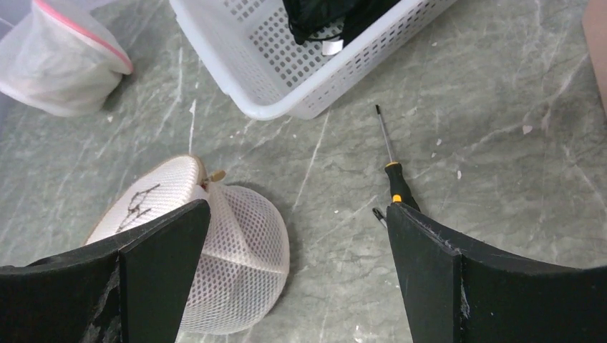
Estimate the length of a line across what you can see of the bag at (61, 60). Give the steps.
Physical size ≈ 15.4 cm
Edge pixels: (27, 103), (95, 21)
Size in the image = √((95 − 27)² + (103 − 21)²) = 107 px
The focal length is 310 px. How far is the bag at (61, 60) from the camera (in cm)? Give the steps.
Distance from the camera = focal length × physical size ÷ size in the image = 310 × 15.4 ÷ 107 = 44.6 cm
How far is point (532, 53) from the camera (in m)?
0.307
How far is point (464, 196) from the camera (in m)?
0.296
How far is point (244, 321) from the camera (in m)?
0.308
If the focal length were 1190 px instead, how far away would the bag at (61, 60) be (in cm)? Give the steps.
Distance from the camera = focal length × physical size ÷ size in the image = 1190 × 15.4 ÷ 107 = 171.3 cm
